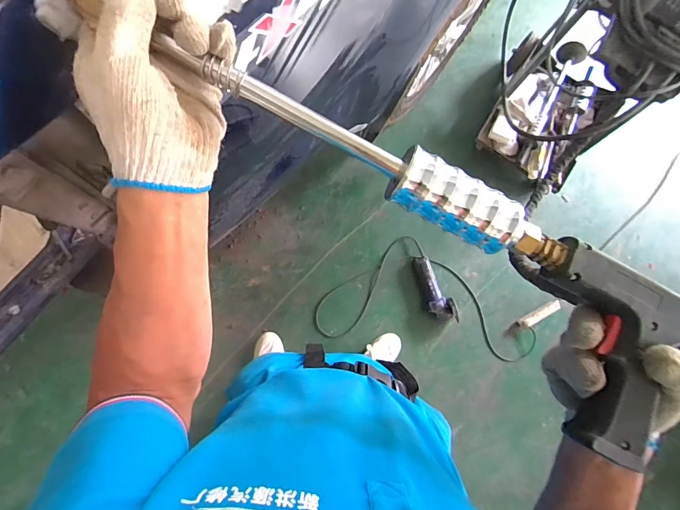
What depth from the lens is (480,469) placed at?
52.12 inches

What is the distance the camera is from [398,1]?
636mm

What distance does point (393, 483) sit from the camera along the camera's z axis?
289 millimetres

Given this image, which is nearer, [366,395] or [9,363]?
[366,395]

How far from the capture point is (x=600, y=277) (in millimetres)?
299

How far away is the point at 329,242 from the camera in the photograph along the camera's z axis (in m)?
1.525

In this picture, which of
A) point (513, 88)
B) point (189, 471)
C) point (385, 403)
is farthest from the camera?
point (513, 88)

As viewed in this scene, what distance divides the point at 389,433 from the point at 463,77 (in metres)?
1.816

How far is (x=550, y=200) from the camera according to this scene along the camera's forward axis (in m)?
1.588

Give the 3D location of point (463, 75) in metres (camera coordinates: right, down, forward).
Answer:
(0.580, -0.845, 1.776)

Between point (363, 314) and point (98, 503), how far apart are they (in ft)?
4.160

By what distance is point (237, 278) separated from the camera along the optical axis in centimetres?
146.3

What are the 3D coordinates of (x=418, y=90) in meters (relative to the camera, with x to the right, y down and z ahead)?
(0.314, -0.657, 1.516)

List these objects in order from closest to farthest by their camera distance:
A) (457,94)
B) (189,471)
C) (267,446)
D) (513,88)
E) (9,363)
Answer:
(189,471), (267,446), (9,363), (513,88), (457,94)

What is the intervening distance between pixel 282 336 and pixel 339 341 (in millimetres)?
212

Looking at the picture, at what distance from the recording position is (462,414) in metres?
1.343

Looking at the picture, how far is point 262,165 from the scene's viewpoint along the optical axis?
70.3 cm

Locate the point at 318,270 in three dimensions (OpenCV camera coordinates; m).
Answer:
(-0.084, 0.062, 1.488)

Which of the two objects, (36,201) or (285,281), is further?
(285,281)

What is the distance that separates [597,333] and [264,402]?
32.0 centimetres

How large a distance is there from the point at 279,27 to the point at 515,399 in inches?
60.75

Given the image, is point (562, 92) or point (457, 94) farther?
point (457, 94)

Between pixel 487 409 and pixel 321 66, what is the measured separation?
132.6 centimetres
